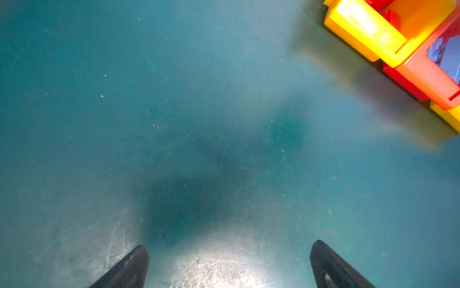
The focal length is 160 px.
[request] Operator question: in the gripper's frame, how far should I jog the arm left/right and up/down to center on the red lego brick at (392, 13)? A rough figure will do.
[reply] It's 0.24 m right and 0.15 m up in the gripper's frame.
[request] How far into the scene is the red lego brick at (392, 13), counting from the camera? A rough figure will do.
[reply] 0.23 m, roughly.
